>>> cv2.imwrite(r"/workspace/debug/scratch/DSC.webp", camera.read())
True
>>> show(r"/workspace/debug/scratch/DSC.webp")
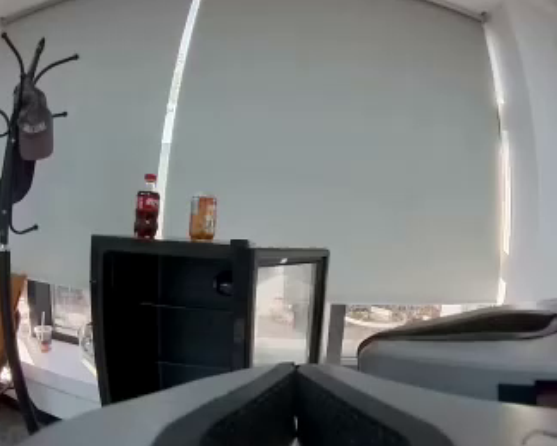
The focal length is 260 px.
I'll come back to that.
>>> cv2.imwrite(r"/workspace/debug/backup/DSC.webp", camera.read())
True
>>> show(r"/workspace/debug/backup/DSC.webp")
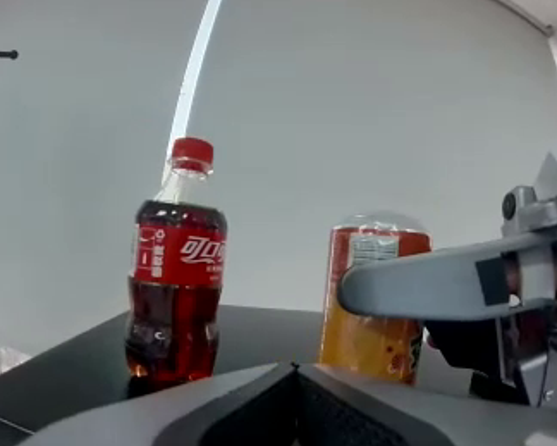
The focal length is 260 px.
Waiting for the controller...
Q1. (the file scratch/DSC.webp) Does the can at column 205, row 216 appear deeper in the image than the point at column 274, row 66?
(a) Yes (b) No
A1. (b)

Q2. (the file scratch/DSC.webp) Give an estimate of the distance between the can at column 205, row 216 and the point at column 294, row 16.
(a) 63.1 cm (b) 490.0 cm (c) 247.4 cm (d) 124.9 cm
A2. (d)

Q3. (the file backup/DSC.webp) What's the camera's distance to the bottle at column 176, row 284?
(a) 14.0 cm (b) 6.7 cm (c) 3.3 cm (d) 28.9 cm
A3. (a)

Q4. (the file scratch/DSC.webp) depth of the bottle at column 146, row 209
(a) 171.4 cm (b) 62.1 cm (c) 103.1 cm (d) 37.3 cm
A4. (b)

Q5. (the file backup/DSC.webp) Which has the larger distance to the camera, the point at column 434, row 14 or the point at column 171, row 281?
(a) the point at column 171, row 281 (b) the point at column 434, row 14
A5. (b)

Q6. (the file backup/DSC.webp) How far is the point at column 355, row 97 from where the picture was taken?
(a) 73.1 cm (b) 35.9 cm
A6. (a)

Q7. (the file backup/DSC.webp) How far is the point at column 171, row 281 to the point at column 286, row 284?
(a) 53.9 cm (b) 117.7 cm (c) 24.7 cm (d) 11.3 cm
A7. (a)

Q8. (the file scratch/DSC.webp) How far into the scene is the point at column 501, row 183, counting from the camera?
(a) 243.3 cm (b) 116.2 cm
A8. (b)

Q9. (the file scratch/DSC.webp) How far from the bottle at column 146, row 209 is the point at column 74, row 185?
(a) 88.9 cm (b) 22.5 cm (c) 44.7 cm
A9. (a)

